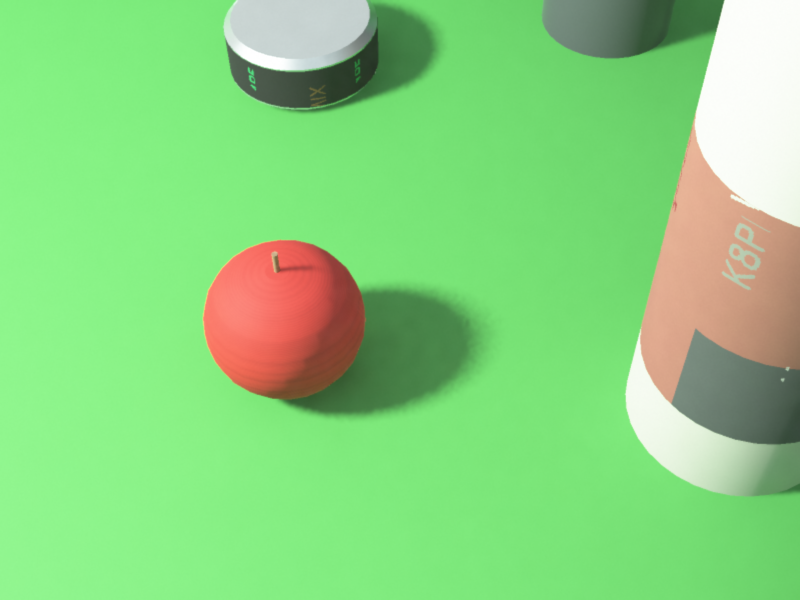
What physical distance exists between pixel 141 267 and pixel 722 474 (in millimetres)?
284

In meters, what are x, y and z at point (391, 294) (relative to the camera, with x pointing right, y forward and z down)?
(-0.004, 0.510, -0.003)

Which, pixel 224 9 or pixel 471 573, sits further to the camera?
pixel 224 9

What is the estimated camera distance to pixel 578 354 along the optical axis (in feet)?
1.59

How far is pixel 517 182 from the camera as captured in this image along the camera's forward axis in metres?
0.56

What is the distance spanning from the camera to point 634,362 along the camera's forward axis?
452mm

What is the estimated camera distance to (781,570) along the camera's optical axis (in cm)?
41.8

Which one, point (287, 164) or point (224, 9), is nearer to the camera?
point (287, 164)

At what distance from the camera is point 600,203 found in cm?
54.6

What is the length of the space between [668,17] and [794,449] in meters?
0.30

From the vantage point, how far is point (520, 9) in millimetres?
650

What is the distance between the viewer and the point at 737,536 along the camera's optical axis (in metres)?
0.43

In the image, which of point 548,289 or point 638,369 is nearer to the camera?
point 638,369

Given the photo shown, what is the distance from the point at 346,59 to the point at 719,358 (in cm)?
28.2

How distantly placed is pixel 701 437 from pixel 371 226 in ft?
0.65

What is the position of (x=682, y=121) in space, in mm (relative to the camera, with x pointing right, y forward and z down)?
(153, 584, -97)

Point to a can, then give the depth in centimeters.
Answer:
[302, 50], 57.2 centimeters

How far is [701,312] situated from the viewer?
1.231 ft
